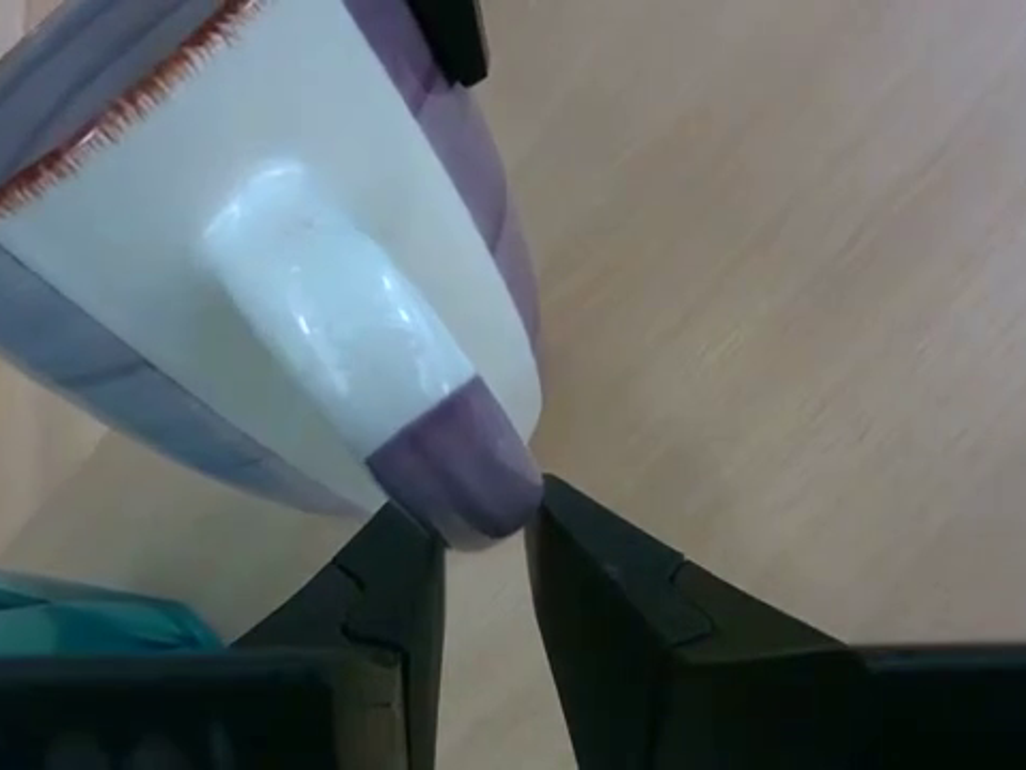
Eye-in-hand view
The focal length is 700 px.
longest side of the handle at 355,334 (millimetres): 49
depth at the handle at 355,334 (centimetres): 7.3
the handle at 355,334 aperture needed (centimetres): 1.6
